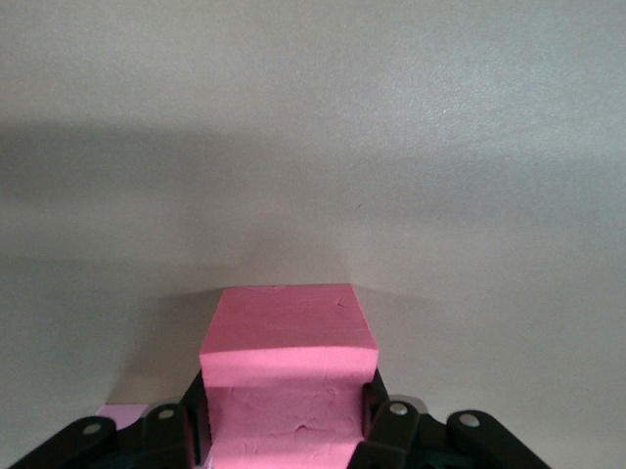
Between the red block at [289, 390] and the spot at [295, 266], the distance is 6.3 cm.
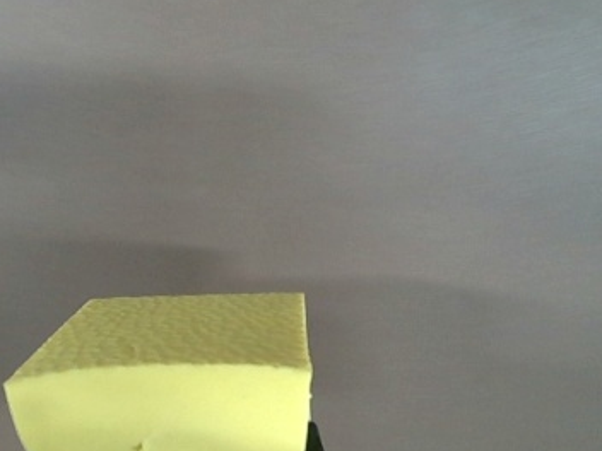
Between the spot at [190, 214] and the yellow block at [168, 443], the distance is 12.3 cm.
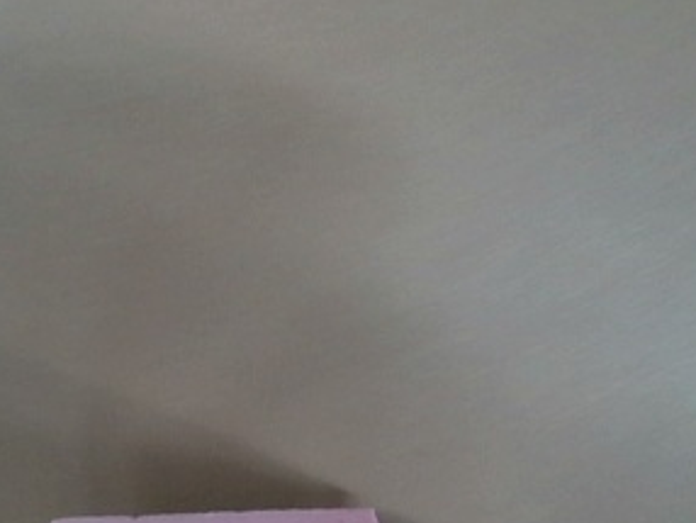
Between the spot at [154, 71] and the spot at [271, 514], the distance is 8.3 cm.
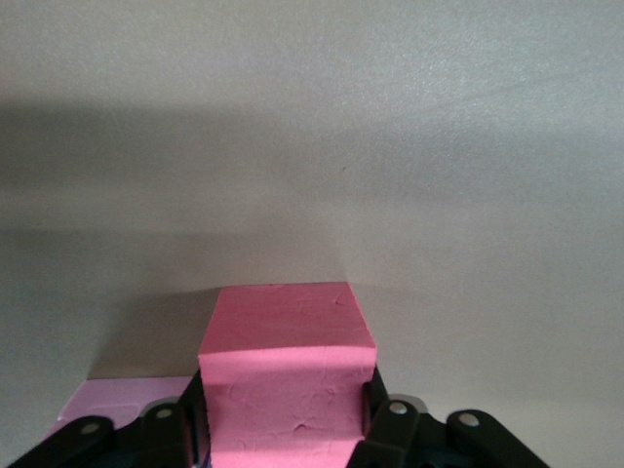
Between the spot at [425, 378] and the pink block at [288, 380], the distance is 10.9 cm.
